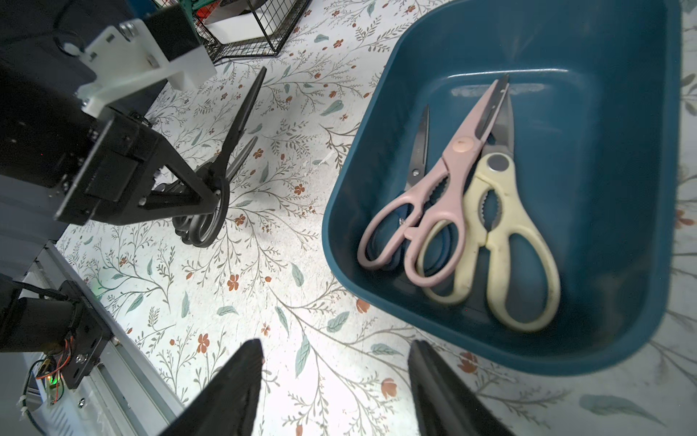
**Check whether the blue-handled scissors @ (393, 218) sits less than 3.9 inches away from the jaw tips.
Options: No | Yes**
No

